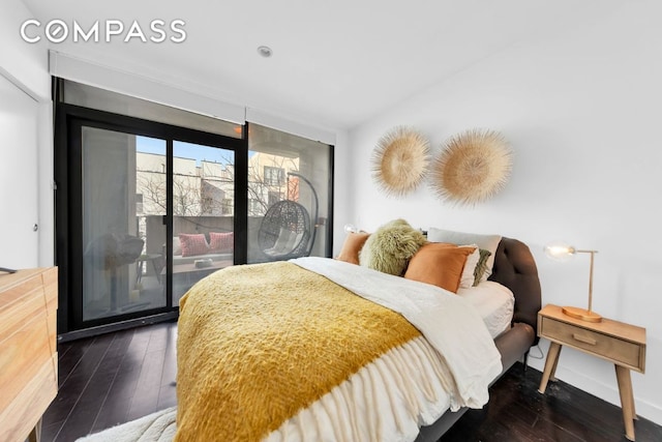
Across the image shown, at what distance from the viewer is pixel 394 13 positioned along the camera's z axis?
65.1 inches

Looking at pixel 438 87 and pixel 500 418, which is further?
pixel 438 87

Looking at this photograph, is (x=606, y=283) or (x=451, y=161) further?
(x=451, y=161)

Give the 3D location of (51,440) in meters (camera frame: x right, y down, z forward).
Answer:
(-1.40, 1.10, 1.19)

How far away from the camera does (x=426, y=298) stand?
128 centimetres

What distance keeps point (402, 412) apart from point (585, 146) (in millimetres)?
2032

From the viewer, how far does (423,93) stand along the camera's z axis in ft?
8.53

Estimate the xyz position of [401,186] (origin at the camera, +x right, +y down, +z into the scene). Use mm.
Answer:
(821, -396, 2750)

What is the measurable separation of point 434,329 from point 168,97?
2945 mm

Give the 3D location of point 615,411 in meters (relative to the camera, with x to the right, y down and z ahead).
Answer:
(1.72, 1.15, 1.43)

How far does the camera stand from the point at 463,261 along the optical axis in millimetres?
1559

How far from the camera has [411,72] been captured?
2.31 metres

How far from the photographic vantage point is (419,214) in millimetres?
2637

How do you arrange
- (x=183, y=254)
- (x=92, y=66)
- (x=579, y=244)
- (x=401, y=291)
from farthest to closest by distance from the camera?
(x=183, y=254)
(x=92, y=66)
(x=579, y=244)
(x=401, y=291)

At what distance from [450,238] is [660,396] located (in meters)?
1.39

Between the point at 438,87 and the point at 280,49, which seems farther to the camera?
the point at 438,87

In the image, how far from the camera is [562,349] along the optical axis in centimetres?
171

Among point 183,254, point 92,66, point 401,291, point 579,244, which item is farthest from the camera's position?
point 183,254

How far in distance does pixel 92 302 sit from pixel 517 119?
407cm

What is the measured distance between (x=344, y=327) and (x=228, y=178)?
2424 millimetres

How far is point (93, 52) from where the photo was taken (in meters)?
1.99

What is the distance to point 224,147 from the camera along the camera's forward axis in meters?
2.77

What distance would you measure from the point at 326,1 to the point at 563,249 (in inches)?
86.8
